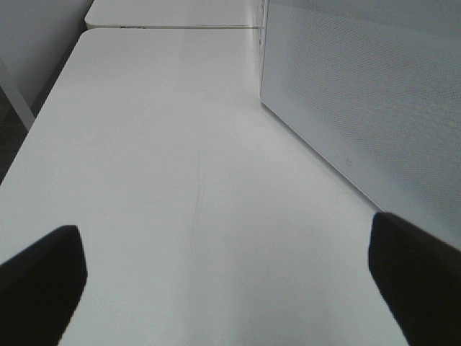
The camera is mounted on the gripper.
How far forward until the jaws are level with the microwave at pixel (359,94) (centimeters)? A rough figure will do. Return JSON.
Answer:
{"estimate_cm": 26}
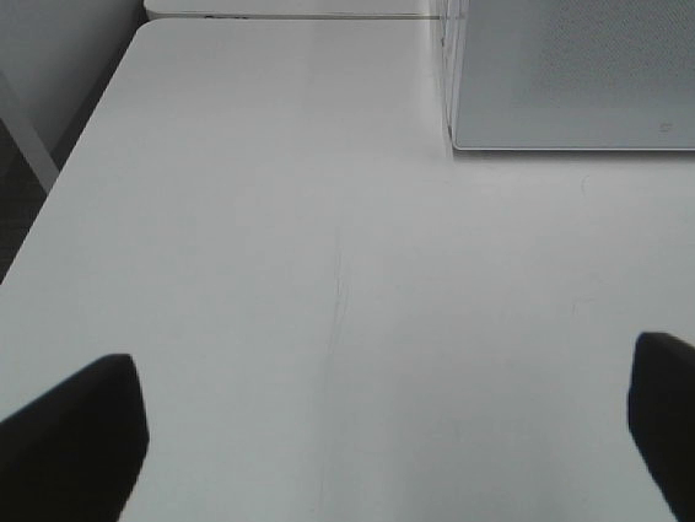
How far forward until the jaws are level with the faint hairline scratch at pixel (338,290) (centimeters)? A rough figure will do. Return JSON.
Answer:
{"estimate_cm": 31}
